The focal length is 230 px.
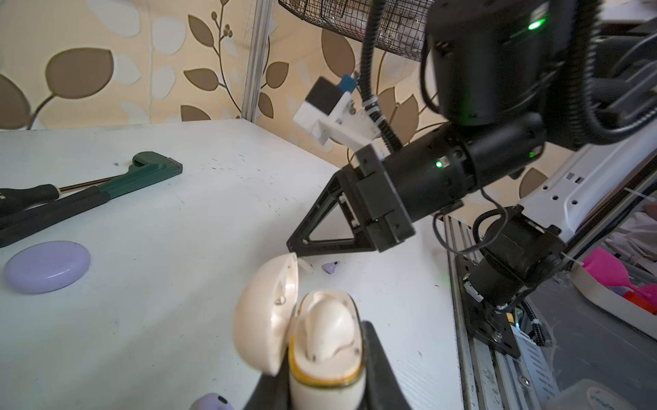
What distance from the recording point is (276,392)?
0.061 m

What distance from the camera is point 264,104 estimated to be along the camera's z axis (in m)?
0.807

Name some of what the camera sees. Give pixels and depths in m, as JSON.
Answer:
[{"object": "open case", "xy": [325, 388], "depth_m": 0.057}]

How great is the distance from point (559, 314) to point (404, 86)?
0.578 metres

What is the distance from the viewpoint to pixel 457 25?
0.112 meters

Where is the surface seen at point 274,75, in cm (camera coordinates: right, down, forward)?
(-17.6, -39.9, 75.8)

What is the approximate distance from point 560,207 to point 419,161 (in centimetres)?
26.7

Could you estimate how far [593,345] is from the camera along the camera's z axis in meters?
0.392

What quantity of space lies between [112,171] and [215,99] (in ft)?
1.362

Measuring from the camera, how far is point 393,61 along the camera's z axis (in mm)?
614

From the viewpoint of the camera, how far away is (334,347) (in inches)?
2.46

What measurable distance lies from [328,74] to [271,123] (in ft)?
0.856

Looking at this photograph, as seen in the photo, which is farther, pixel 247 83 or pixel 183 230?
pixel 247 83

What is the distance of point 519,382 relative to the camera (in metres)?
0.282

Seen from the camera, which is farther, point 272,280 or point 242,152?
point 242,152

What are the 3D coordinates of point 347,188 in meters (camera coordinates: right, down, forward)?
(0.015, -0.012, 0.178)

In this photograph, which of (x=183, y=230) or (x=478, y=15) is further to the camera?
(x=183, y=230)

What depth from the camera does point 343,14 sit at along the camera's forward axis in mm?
541
